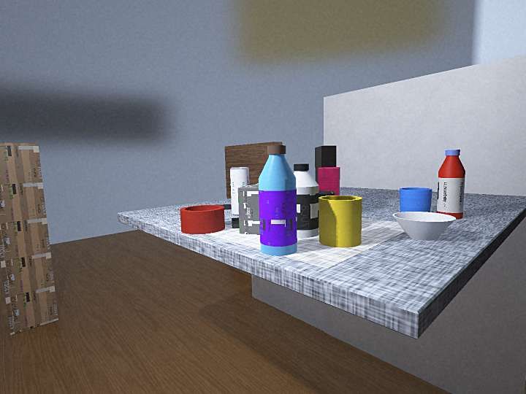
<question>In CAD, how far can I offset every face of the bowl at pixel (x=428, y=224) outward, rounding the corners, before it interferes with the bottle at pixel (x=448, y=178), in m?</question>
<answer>0.17 metres</answer>
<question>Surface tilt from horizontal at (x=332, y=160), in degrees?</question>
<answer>90 degrees</answer>
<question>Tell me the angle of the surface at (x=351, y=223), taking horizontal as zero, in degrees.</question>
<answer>89 degrees</answer>
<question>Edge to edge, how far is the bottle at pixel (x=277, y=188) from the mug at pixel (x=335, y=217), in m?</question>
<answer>0.05 metres</answer>
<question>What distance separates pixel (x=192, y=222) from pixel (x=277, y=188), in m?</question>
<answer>0.25 metres</answer>
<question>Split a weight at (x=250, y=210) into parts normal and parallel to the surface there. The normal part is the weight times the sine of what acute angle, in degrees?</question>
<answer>0 degrees</answer>
